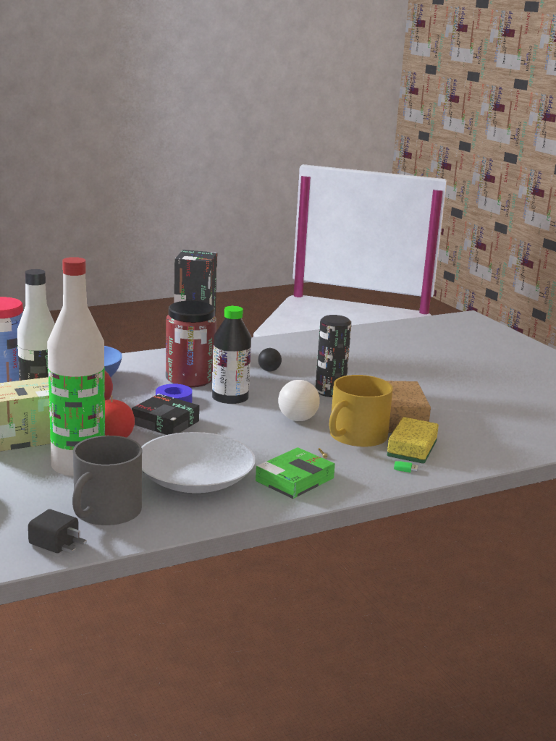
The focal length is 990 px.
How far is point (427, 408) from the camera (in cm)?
157.1
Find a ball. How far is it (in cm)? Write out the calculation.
Pixel: (299, 400)
Edges: (278, 400), (319, 400)
Size in pixels = 319 - 278 = 41 px
Real size ≈ 6.6 cm
Depth = focal length × real size / size in pixels = 990 × 6.6 / 41 = 159.4 cm
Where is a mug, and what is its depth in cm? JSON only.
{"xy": [360, 412], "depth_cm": 150.9}
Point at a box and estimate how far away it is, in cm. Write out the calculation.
Pixel: (166, 415)
Edges: (134, 406), (194, 423)
Size in pixels = √((194 - 134)² + (423 - 406)²) = 62 px
Real size ≈ 9.7 cm
Depth = focal length × real size / size in pixels = 990 × 9.7 / 62 = 154.9 cm
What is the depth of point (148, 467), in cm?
139.3
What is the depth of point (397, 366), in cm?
186.1
